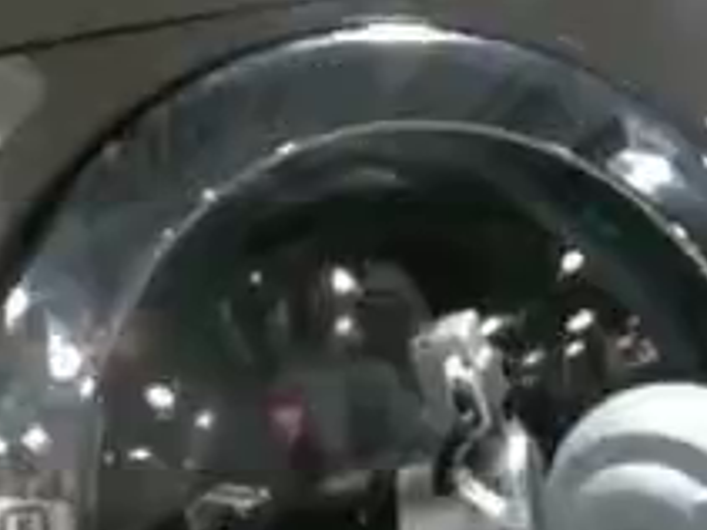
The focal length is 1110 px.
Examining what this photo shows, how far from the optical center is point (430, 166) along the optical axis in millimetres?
715

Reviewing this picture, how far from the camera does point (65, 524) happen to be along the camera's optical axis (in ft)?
1.97

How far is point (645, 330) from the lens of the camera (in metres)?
0.74

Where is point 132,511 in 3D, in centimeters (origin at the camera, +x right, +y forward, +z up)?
(-12.9, 62.8, -14.4)

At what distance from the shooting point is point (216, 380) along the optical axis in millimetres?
675

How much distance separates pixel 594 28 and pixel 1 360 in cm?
44.6

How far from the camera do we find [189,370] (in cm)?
66.7

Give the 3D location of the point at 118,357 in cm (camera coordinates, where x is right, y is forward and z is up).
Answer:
(-13.9, 63.8, -5.4)

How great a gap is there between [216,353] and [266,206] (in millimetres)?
96

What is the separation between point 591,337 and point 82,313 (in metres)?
0.33

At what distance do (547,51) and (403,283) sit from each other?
17.1cm

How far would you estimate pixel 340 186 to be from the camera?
703mm

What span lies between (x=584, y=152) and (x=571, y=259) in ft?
0.23

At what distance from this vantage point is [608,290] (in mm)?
752

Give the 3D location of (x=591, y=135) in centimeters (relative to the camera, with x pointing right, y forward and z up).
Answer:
(14.4, 72.8, 7.9)

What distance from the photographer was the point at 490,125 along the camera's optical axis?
0.71 metres

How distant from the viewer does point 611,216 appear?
28.89 inches

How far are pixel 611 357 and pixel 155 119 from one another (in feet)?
1.08
